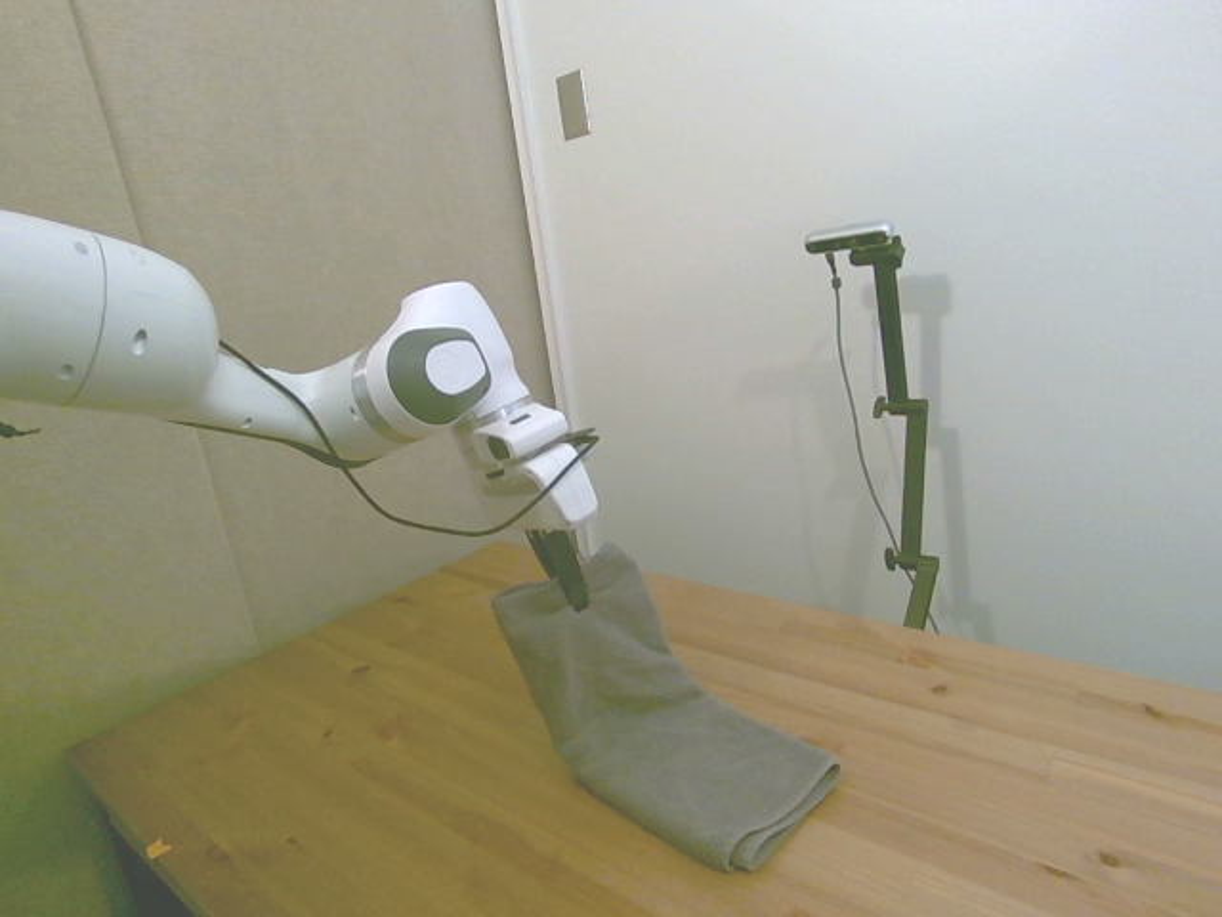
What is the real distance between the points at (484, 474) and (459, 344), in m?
0.180
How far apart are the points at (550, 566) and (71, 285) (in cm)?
47.9
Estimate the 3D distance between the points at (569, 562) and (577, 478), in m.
0.121
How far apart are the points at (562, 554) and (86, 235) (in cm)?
47.1
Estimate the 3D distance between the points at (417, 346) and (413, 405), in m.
0.050
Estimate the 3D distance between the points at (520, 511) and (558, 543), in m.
0.051
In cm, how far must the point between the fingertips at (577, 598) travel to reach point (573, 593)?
1.6
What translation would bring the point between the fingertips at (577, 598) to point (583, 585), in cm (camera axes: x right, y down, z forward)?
0.6, -1.5, -0.7
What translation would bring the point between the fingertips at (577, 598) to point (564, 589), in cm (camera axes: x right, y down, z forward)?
-1.3, -1.2, -1.1
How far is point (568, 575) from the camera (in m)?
0.774
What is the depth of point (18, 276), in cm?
40.7
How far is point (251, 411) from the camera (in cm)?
62.6
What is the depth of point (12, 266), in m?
0.406
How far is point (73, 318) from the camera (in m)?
0.425
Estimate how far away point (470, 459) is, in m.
0.738
